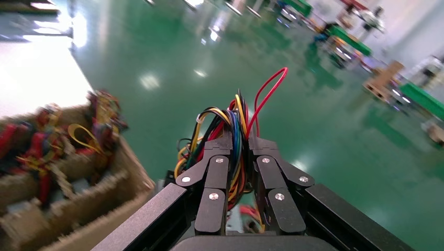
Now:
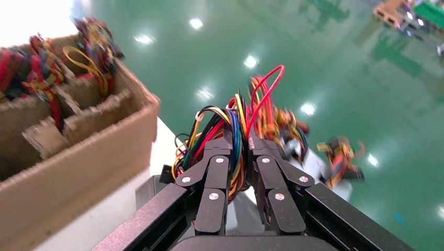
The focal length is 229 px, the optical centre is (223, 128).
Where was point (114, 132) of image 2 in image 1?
[103, 225]
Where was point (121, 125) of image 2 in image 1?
[112, 216]
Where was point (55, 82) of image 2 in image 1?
[52, 159]
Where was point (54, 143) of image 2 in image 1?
[32, 228]
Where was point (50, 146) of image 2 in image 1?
[27, 233]
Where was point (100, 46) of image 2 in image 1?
[107, 124]
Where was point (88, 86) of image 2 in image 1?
[86, 161]
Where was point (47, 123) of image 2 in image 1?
[32, 205]
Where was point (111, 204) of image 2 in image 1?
out of view
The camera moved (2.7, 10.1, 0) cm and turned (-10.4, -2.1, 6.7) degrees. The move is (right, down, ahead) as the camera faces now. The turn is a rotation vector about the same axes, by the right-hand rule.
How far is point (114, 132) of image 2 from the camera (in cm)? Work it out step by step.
Same point in image 1: (103, 225)
Lens distortion: small
Without the rotation = (103, 225) rotated by (10.4, 2.1, -6.7) degrees = (129, 189)
Parallax in y = 189 - 132 = 57 px
Pixels from centre = 189 - 128 = 61 px
Depth = (focal length * move down - pixels from centre * move ahead) / parallax = (229 * 10.1 - 61 * 0) / 57 = (2312.9 - 0) / 57 = 2312.9 / 57 = 40.6 cm
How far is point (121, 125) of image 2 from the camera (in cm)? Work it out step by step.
Same point in image 1: (112, 216)
Lens distortion: small
Without the rotation = (112, 216) rotated by (10.4, 2.1, -6.7) degrees = (136, 181)
Parallax in y = 181 - 125 = 56 px
Pixels from centre = 181 - 128 = 53 px
Depth = (focal length * move down - pixels from centre * move ahead) / parallax = (229 * 10.1 - 53 * 0) / 56 = (2312.9 - 0) / 56 = 2312.9 / 56 = 41.3 cm
